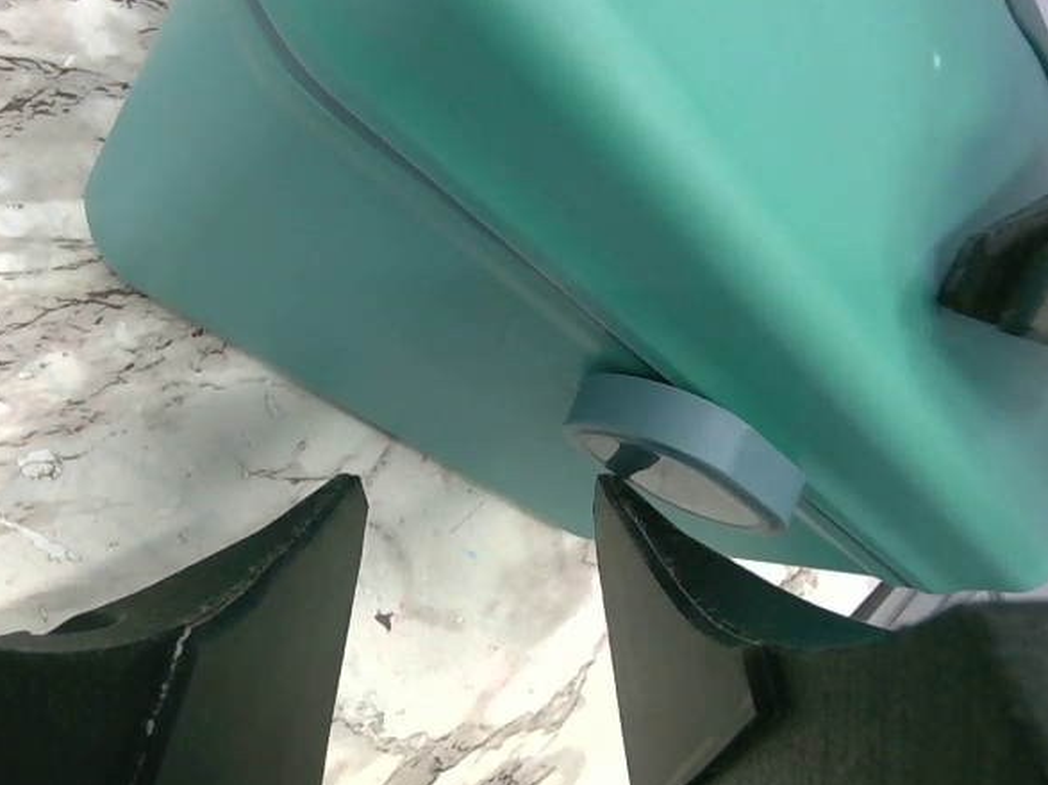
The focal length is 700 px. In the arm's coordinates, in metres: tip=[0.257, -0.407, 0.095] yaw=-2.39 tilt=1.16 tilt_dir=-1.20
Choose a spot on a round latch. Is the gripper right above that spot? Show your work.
Round latch: at (673, 443)
Spot straight below the gripper: (316, 494)
Offset right in the picture ~ 0.001 m
Offset up in the picture ~ 0.007 m
Picture right, in the arm's axes = (cos(yaw), sin(yaw)) = (cos(-2.39), sin(-2.39)) = (-0.731, -0.683)
Picture up, in the arm's axes = (-sin(yaw), cos(yaw)) = (0.683, -0.731)
Move = offset right * picture right + offset up * picture up = 0.001 * (-0.731, -0.683) + 0.007 * (0.683, -0.731) = (0.004, -0.006) m
New position = tip + move = (0.257, -0.407) + (0.004, -0.006) = (0.261, -0.413) m
Length of the move = sqrt(0.004**2 + (-0.006)**2) = 0.007 m
Lined up (within 0.02 m)? 0.007 < 0.02, so yes
